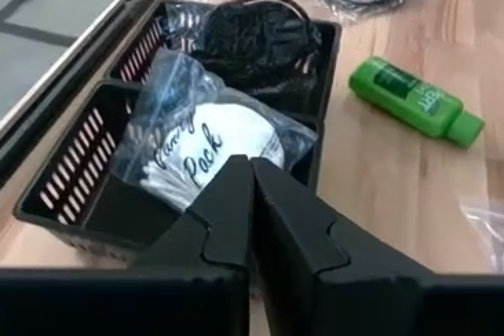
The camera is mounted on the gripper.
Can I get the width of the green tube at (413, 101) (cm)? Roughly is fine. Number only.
4
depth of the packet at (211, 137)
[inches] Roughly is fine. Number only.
11
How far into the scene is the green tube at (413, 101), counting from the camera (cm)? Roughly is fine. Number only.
34
